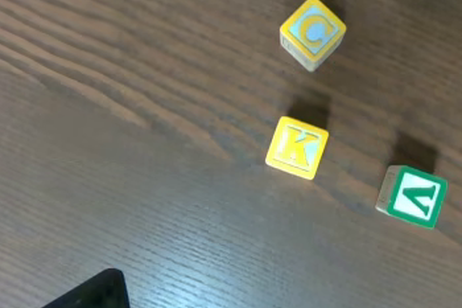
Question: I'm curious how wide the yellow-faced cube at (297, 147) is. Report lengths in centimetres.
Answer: Around 3.0 cm

